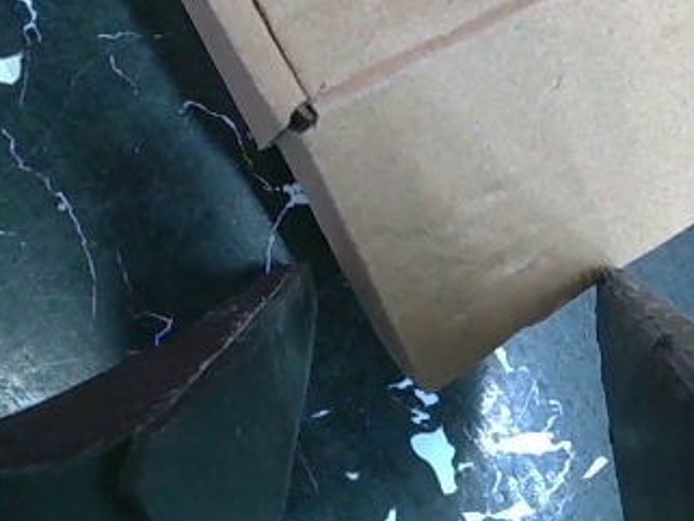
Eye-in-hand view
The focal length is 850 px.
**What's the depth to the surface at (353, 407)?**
17 cm.

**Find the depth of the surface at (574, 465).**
18 cm.

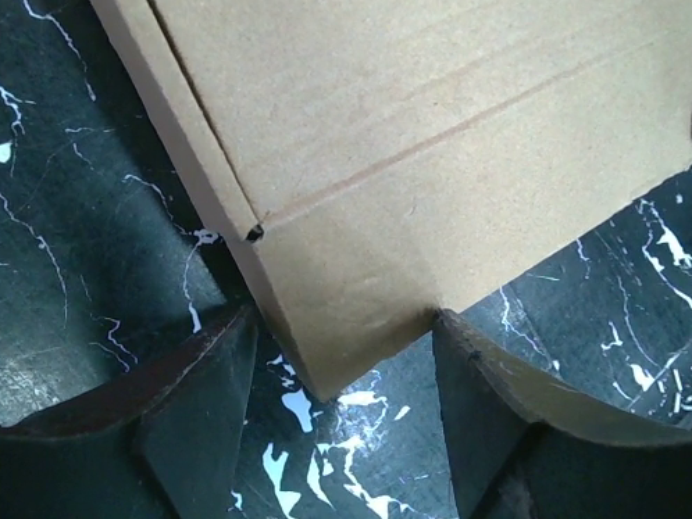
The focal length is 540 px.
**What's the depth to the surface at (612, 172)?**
16 cm.

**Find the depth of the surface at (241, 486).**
16 cm.

